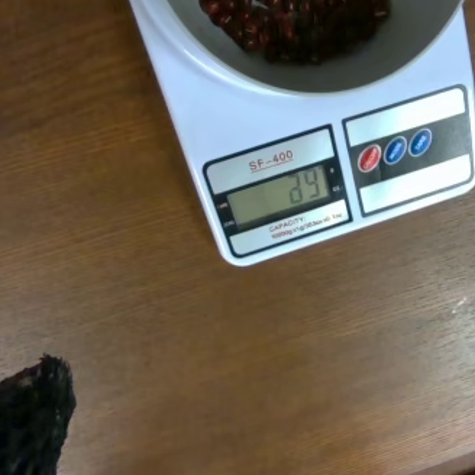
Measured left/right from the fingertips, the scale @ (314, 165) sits 0.8 centimeters right.
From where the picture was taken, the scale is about 24.4 centimeters away.
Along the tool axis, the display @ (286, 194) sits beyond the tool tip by 15.8 centimeters.
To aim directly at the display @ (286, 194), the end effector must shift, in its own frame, down.
